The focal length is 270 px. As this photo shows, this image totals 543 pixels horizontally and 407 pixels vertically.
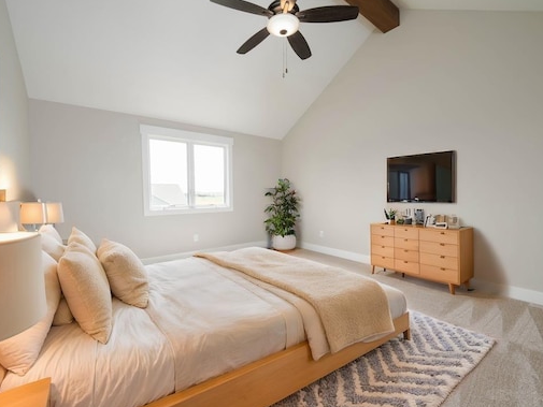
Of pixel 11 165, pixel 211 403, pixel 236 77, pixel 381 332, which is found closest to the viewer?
pixel 211 403

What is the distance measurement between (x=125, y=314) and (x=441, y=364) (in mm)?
2012

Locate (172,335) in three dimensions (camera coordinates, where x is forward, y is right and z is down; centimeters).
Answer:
(125, -46, 62)

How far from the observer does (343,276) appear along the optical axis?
1.99 meters

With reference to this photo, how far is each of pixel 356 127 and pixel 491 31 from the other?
74.0 inches

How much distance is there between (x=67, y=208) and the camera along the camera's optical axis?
3.65m

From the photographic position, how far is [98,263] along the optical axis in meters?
1.54

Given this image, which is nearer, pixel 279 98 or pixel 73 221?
pixel 73 221

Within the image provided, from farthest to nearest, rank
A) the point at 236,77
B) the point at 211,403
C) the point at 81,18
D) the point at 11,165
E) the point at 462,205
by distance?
the point at 236,77
the point at 462,205
the point at 81,18
the point at 11,165
the point at 211,403

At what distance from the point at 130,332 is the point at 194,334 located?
11.7 inches

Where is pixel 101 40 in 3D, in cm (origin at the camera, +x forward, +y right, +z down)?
(302, -192, -184)

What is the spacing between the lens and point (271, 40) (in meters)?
3.67

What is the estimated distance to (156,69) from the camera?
352 centimetres

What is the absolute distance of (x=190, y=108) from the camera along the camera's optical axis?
4.30 metres

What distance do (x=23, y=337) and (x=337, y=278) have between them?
1.70 meters

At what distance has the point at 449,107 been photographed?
332cm

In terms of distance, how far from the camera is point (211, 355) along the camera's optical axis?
1253 millimetres

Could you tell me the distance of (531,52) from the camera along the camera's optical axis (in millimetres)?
2716

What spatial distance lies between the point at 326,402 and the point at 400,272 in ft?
8.66

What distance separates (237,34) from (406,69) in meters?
2.33

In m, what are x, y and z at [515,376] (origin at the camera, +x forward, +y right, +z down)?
(1.71, 1.53, 1.09)

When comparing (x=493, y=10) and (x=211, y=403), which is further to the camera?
(x=493, y=10)

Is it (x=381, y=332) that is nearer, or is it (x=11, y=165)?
(x=381, y=332)
